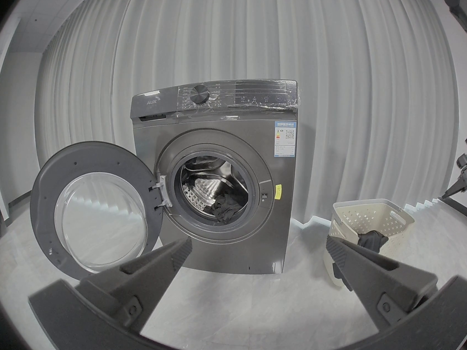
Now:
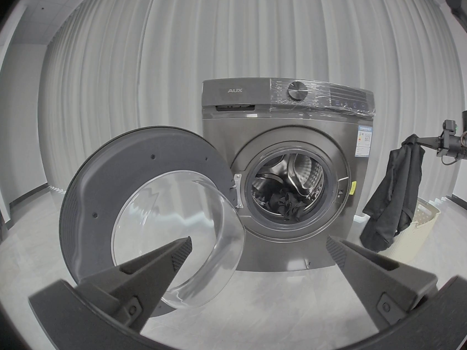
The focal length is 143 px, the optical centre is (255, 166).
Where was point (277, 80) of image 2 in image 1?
[184, 87]
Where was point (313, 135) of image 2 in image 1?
[222, 136]
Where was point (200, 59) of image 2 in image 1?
[158, 69]
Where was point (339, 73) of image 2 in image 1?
[296, 69]
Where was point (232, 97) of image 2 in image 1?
[149, 108]
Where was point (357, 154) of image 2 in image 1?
[276, 154]
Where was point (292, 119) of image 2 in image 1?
[199, 122]
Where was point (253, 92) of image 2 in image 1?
[164, 101]
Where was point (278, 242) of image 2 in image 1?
[210, 243]
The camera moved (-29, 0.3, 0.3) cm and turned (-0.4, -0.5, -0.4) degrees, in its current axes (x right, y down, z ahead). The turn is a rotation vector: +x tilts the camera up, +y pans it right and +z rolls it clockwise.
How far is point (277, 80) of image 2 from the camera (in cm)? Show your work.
Same point in image 1: (184, 87)
Lens distortion: too large to triangulate
Depth by eye ≈ 39.3 cm
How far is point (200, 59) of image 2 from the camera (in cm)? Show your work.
Same point in image 1: (158, 69)
Lens distortion: too large to triangulate
Depth by eye ≈ 71.1 cm
